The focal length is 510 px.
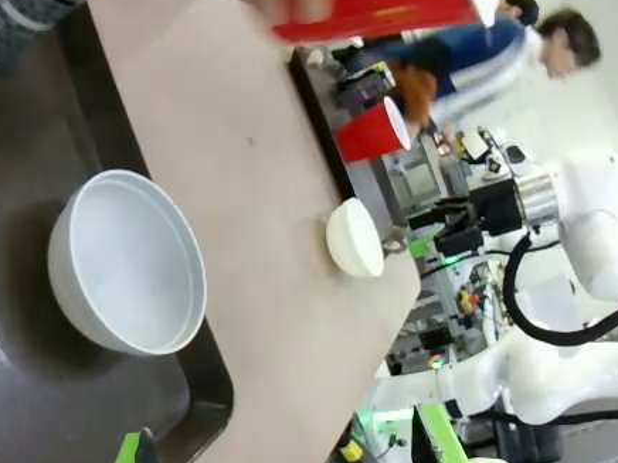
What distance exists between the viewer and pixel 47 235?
286mm

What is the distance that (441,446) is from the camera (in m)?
0.108

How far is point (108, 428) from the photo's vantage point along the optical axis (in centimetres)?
28.0

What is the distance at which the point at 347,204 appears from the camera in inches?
27.16

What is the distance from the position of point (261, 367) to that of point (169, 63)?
0.311 metres

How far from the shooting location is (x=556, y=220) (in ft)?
2.208

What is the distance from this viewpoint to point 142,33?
0.457m

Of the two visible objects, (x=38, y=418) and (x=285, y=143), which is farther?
(x=285, y=143)

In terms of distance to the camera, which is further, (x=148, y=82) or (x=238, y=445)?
(x=148, y=82)

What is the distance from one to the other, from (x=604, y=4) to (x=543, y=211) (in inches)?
134.11

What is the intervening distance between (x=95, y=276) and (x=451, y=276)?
2525mm

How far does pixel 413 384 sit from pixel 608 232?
0.542 meters

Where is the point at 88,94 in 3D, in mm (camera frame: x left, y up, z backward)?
(162, 103, -348)

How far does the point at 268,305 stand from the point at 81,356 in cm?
25.0

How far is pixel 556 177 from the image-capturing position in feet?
2.171

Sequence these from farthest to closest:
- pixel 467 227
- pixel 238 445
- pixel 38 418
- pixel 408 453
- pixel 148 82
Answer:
pixel 408 453, pixel 467 227, pixel 148 82, pixel 238 445, pixel 38 418

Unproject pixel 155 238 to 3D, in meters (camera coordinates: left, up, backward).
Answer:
(0.104, -0.005, -0.338)

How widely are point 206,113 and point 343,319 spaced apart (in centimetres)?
32.9

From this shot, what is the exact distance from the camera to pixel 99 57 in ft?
1.138

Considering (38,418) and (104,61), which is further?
(104,61)

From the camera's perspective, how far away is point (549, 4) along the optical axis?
3513 mm

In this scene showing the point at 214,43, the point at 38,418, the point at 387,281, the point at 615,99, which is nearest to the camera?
the point at 38,418

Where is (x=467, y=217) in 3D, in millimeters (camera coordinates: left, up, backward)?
(-216, 19, -681)
